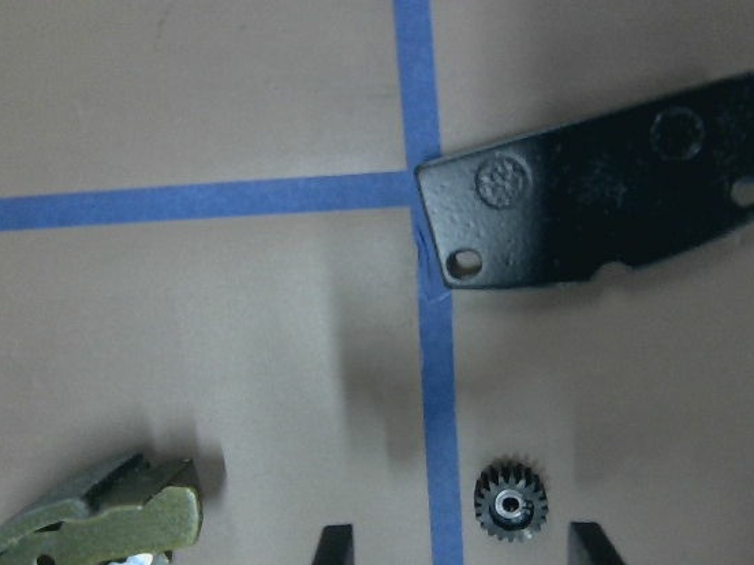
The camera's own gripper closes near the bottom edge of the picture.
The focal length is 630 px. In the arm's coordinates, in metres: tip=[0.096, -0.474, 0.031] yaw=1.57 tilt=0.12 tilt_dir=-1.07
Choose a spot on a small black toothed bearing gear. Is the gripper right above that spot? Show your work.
Small black toothed bearing gear: at (511, 505)
Spot straight below the gripper: (464, 494)
Error right in the picture ≈ 0.014 m
Error up in the picture ≈ 0.000 m
Picture right, in the arm's axes = (cos(yaw), sin(yaw)) = (cos(1.57), sin(1.57)) = (0.001, 1.000)
Picture up, in the arm's axes = (-sin(yaw), cos(yaw)) = (-1.000, 0.001)
Move = error right × picture right + error up × picture up = 0.014 × (0.001, 1.000) + 0.000 × (-1.000, 0.001) = (0.000, 0.014) m
Goal = tip + move = (0.096, -0.474) + (0.000, 0.014) = (0.096, -0.460) m
Length of the move = √(0.000² + 0.014²) = 0.014 m
Lined up (within 0.02 m)? 0.014 < 0.02, so yes
